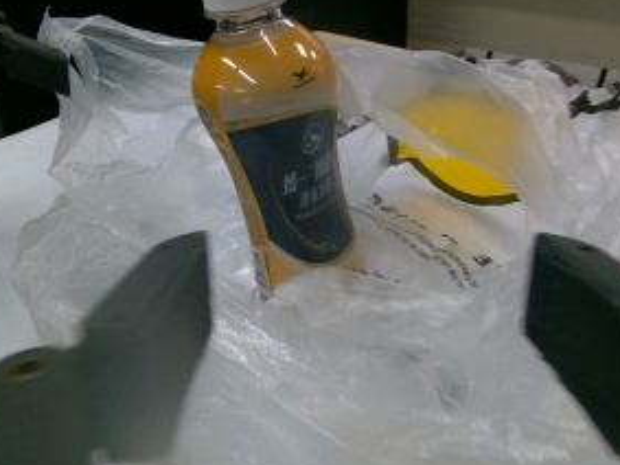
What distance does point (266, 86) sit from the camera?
176 mm

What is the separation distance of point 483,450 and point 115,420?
5.67 inches

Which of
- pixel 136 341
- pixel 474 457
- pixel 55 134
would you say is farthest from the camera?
pixel 55 134

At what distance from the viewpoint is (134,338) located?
0.235 ft

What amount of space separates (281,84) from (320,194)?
0.178ft

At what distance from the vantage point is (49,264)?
1.034 ft

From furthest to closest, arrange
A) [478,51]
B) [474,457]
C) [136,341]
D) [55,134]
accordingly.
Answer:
[478,51], [55,134], [474,457], [136,341]

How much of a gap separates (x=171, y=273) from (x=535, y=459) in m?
0.151

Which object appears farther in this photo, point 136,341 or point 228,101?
point 228,101

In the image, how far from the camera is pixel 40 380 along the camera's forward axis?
0.062 m

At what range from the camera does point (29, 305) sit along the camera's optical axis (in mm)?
292

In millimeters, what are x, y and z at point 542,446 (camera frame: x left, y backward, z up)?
(-84, -168, -77)

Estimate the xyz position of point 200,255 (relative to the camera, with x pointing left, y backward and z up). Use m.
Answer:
(0.021, -0.093, -0.004)

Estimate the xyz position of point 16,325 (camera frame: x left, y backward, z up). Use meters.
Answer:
(0.171, -0.282, -0.054)

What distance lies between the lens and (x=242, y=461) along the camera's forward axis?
189 millimetres

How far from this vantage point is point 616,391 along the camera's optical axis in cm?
6.8

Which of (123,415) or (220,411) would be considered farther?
(220,411)

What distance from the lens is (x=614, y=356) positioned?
68 mm

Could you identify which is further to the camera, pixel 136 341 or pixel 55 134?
pixel 55 134

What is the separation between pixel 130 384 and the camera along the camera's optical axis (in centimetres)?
7.2

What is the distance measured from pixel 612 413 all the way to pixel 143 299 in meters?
0.074

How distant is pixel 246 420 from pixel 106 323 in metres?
0.143
